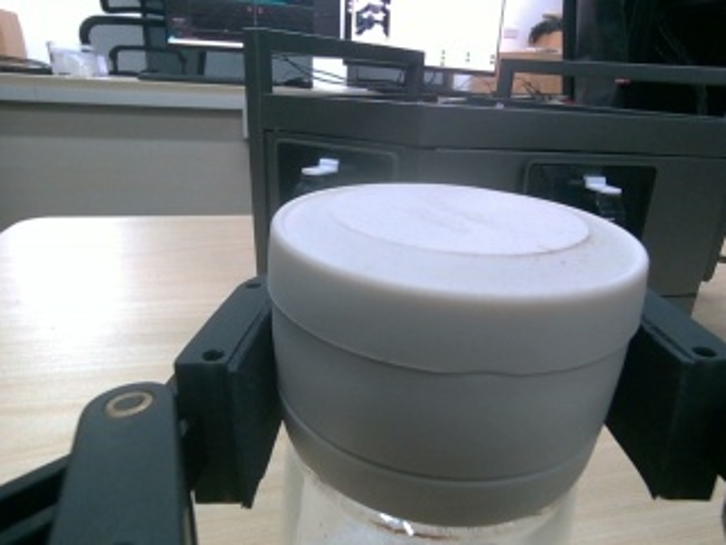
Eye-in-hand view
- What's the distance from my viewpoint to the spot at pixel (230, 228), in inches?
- about 21.0 in
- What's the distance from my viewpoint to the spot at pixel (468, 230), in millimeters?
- about 79 mm
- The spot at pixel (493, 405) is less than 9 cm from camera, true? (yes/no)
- yes
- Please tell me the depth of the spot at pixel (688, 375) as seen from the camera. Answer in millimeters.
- about 67 mm
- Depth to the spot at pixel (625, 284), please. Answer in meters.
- about 0.065 m
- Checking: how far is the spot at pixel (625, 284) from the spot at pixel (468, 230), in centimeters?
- about 2.5 cm
